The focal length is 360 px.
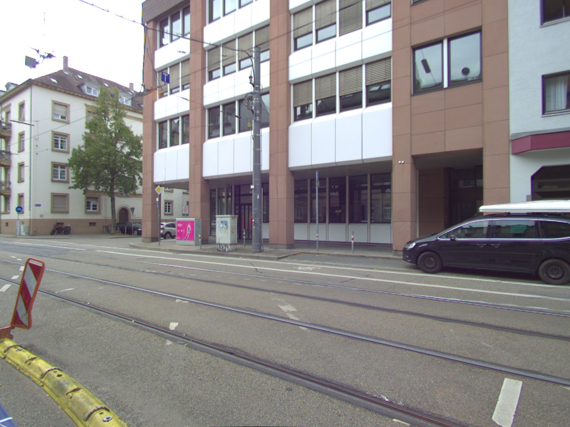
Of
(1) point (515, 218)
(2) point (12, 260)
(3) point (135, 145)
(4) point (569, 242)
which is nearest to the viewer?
(4) point (569, 242)

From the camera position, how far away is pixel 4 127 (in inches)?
1528

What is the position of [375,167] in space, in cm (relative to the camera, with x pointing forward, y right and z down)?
(1645, 407, -201)

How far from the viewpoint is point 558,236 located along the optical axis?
9.35 metres

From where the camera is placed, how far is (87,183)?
3502 cm

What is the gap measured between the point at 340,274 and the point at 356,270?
1.21 m

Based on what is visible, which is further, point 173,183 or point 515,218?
point 173,183

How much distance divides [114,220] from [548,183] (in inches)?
1385

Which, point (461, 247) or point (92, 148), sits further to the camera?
point (92, 148)

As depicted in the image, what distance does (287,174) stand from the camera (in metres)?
16.9

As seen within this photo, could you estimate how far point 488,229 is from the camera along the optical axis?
33.0 feet

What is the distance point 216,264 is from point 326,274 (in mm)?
4161

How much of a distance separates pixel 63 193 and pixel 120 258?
91.2 ft

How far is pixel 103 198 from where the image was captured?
3990 cm

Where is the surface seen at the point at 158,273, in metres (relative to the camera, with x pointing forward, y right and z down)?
(9.89, -3.62, 1.67)

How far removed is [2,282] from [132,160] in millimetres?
29967

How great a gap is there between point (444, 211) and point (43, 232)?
3650cm

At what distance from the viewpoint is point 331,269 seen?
1183cm

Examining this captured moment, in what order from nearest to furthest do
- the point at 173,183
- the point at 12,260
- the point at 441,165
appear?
1. the point at 12,260
2. the point at 441,165
3. the point at 173,183

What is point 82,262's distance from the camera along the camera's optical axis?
1244cm

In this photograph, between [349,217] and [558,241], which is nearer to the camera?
[558,241]

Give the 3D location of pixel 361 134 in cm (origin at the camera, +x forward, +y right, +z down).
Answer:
(1497, 313, -317)

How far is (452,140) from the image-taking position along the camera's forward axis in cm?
1299
